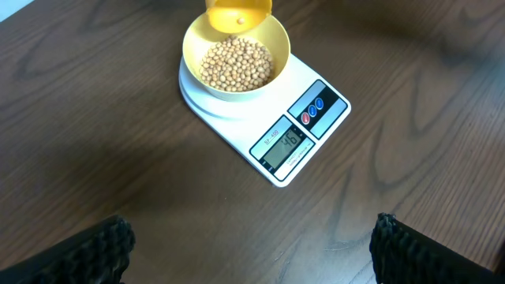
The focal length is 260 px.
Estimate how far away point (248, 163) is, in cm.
32.4
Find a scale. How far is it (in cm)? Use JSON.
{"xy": [278, 126], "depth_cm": 32.0}
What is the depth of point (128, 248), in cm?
9.4
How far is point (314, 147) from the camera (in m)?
0.320
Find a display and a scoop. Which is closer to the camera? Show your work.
Display: pixel (288, 142), depth ≈ 31.7 cm
Scoop: pixel (235, 15), depth ≈ 26.4 cm
Depths: 26.4 < 31.7
Answer: scoop
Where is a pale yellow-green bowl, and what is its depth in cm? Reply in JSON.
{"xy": [202, 36], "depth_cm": 30.8}
